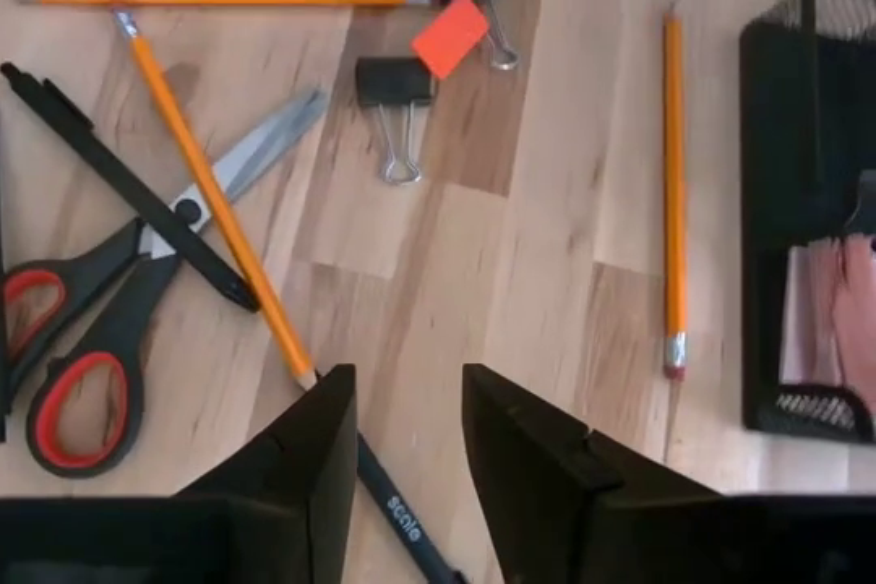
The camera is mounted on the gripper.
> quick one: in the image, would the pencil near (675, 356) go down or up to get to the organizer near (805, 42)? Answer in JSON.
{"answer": "up"}
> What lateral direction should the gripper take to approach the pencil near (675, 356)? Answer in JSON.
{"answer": "right"}
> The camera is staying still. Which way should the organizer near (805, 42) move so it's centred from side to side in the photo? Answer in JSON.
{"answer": "left"}
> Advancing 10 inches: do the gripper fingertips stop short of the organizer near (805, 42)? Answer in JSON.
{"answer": false}
